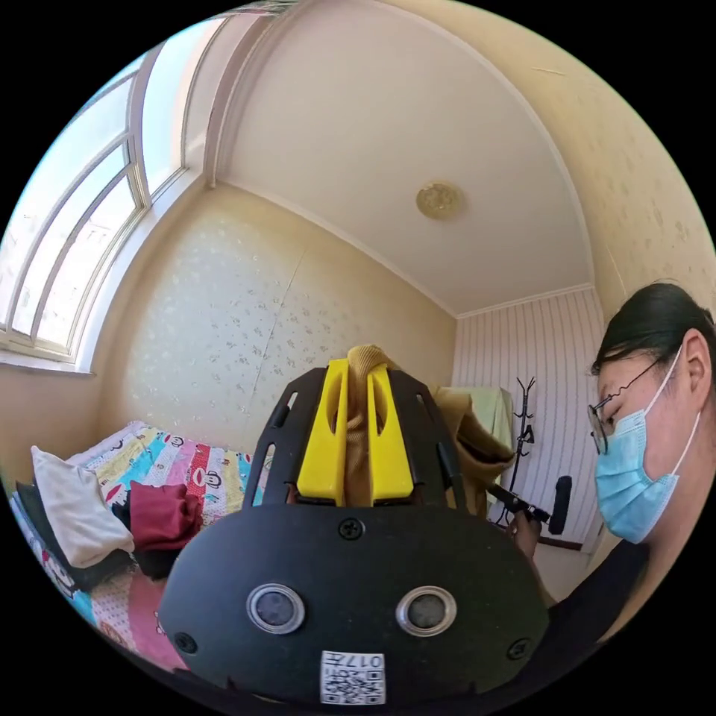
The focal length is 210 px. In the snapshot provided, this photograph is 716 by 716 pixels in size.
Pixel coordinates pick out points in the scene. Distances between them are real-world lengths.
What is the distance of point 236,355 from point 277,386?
17.10 inches

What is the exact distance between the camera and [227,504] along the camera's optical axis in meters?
0.77

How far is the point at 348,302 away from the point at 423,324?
3.608 ft

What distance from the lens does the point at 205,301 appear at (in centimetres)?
140.1

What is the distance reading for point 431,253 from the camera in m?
2.06

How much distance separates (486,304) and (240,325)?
3.04 metres

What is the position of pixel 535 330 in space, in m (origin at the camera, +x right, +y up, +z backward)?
(2.185, 0.442, -2.102)

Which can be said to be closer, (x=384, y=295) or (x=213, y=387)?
(x=213, y=387)

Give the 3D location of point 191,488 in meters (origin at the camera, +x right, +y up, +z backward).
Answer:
(-0.853, -0.614, -0.735)

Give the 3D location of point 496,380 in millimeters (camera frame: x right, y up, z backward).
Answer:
(1709, -179, -2357)

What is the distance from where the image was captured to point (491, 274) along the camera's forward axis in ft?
6.80

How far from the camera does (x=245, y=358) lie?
1579mm

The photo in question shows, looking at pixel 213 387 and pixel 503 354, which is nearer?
pixel 213 387

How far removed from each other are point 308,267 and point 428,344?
174.7 cm

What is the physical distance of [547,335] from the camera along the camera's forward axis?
6.428ft

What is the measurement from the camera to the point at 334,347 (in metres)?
2.00

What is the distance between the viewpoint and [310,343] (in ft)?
6.17

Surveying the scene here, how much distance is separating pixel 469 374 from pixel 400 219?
213.7 cm

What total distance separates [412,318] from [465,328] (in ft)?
3.46

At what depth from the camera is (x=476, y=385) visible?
2.55 m
